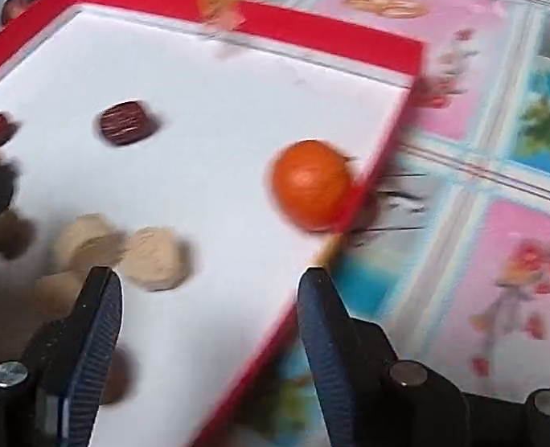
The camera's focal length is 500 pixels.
How far off is the point at column 401, row 106 from whoever took this picture in inches? Leave out the unit. 7.8
Report the depth value at the point at column 272, row 419. In inches, please. Leave out the unit. 6.3
Give me the depth of the point at column 273, row 36. In inches, please. Leave out the unit. 10.2
The point at column 58, row 31 and the point at column 542, row 154: which one is nearer to the camera? point at column 542, row 154
